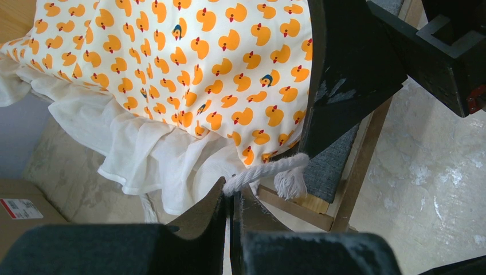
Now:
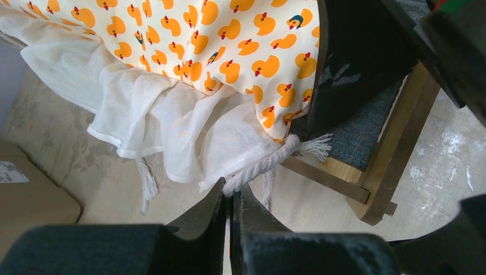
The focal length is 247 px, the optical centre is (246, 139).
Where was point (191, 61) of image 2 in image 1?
[183, 111]
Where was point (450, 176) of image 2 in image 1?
[420, 206]
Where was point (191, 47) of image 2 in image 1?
[184, 101]
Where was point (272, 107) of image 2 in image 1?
[249, 147]
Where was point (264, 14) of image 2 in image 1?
[241, 74]
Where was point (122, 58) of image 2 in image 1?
[129, 109]
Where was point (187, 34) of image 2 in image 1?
[182, 90]
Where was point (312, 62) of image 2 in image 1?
[279, 112]
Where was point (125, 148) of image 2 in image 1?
[129, 186]
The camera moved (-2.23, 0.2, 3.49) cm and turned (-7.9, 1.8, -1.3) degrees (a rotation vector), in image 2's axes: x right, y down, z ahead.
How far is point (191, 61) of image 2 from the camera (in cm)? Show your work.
Same point in image 1: (183, 111)
Lens distortion: small
Corrected for the turn = (183, 111) rotated by (7.9, -1.8, 1.3) degrees = (174, 74)
Parallax in x = 174 - 191 = -17 px
Pixels from centre = 174 - 246 = -72 px
Depth = (focal length * move right - pixels from centre * move ahead) / parallax = (247 * (-2.23) - (-72) * 3.49) / (-17) = (-550.81 - (-251.28)) / (-17) = -299.53 / (-17) = 17.6 cm
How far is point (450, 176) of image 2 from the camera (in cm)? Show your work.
Same point in image 1: (420, 206)
Lens distortion: small
Corrected for the turn = (420, 206) rotated by (7.9, -1.8, 1.3) degrees = (403, 173)
Parallax in x = 403 - 450 = -47 px
Pixels from centre = 403 - 246 = 157 px
Depth = (focal length * move right - pixels from centre * move ahead) / parallax = (247 * (-2.23) - 157 * 3.49) / (-47) = (-550.81 - 547.93) / (-47) = -1098.74 / (-47) = 23.4 cm
